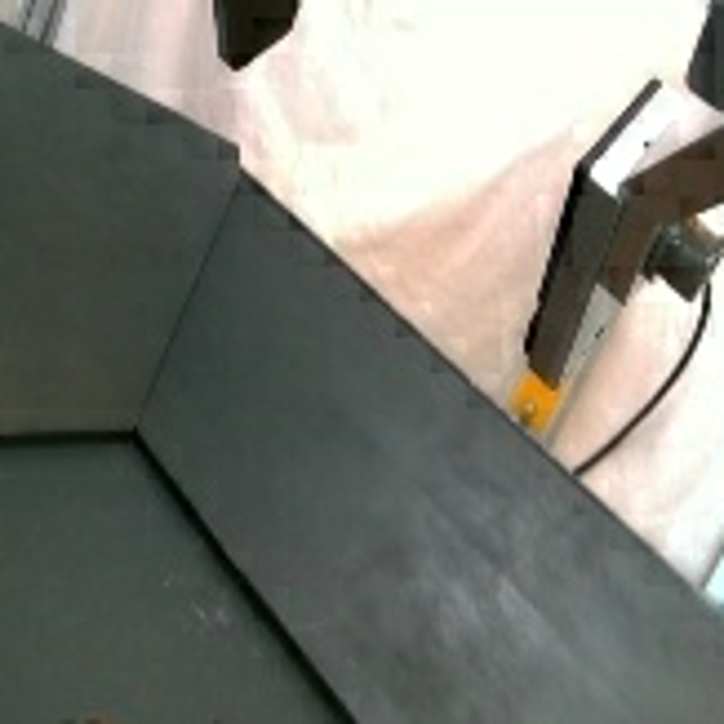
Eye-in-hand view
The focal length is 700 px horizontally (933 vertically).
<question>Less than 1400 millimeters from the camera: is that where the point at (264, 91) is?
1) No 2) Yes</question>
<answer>2</answer>
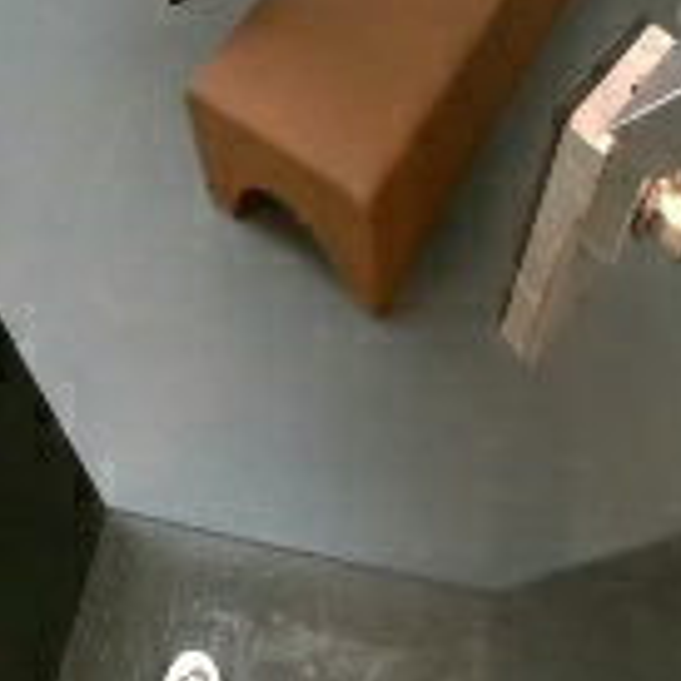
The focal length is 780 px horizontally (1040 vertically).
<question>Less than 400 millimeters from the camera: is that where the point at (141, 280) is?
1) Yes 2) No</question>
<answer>1</answer>
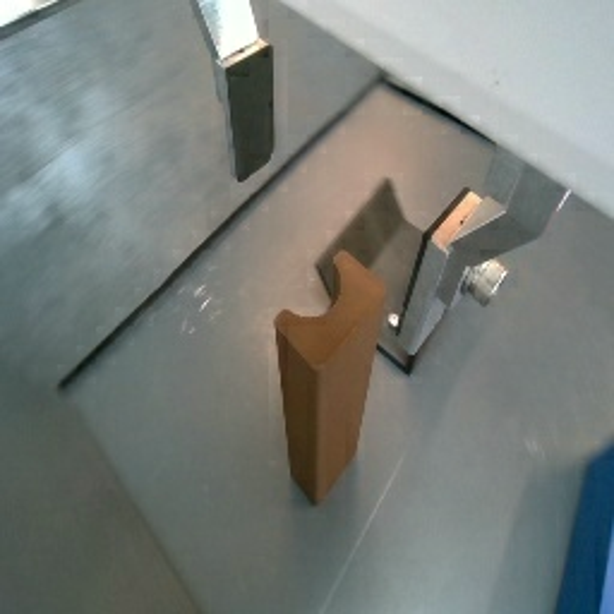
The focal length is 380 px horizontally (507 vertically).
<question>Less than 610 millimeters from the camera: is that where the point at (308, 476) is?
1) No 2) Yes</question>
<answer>2</answer>
